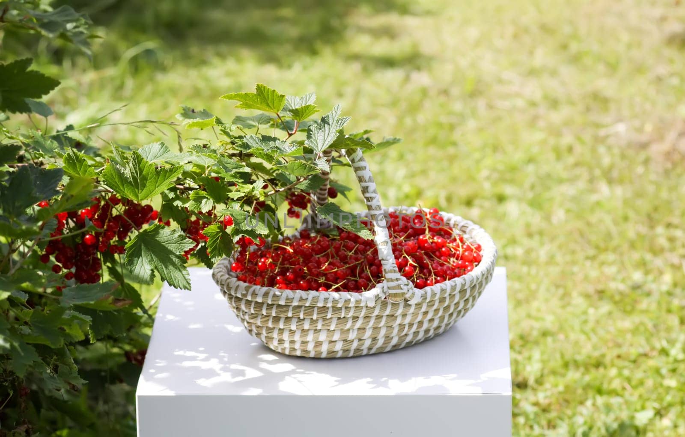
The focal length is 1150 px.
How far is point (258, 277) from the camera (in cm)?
117.6
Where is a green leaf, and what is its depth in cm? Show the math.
Position in the image: (140, 177)
Opposite edges: (102, 176), (177, 176)
Apparent span = 177 - 102 = 75 px
Actual span ≈ 7.1 cm
Distance from the camera = focal length × actual span / apparent span = 1150 × 7.1 / 75 = 108.9 cm
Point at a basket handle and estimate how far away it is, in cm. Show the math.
Position in the image: (375, 217)
Opposite edges: (341, 150), (403, 298)
Apparent span = √((403 - 341)² + (298 - 150)²) = 160 px
Actual span ≈ 16.0 cm
Distance from the camera = focal length × actual span / apparent span = 1150 × 16.0 / 160 = 115.0 cm
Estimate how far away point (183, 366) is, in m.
1.192
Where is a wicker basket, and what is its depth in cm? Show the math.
Position in the image: (366, 308)
Opposite edges: (241, 320), (494, 267)
Apparent span = √((494 - 241)² + (320 - 267)²) = 258 px
Actual span ≈ 25.9 cm
Distance from the camera = focal length × actual span / apparent span = 1150 × 25.9 / 258 = 115.4 cm
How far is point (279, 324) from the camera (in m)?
1.153
